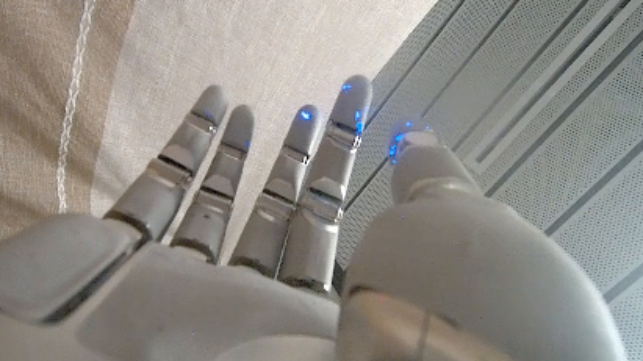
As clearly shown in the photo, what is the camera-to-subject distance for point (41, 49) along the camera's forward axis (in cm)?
42.0

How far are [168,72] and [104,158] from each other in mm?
177

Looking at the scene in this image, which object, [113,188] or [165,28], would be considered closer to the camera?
[165,28]

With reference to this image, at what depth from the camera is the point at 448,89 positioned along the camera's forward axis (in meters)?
1.43

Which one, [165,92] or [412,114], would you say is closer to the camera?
[165,92]

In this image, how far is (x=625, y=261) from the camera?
1401mm

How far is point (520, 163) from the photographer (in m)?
1.40

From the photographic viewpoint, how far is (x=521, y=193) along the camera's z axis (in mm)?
1407

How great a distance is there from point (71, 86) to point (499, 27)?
4.607ft

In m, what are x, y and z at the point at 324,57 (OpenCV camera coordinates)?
(0.001, -0.211, 0.654)

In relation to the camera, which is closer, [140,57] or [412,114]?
[140,57]

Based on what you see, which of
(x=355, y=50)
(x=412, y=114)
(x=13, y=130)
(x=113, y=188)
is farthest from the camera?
(x=412, y=114)

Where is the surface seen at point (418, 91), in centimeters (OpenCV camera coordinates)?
(37.1, -32.6, 145.2)

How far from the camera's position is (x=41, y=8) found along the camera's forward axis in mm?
398

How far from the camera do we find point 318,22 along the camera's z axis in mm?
606

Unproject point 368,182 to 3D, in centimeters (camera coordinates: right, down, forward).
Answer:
(18.6, 0.6, 151.4)

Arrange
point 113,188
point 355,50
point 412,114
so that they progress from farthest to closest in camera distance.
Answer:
1. point 412,114
2. point 355,50
3. point 113,188

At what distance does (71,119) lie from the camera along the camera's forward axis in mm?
487

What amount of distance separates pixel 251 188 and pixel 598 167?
1.28m

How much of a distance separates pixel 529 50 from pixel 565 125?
0.912 ft

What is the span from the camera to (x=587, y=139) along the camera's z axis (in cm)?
137.1

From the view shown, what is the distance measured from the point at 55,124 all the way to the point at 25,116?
0.04 metres

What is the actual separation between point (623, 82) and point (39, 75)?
5.376 feet
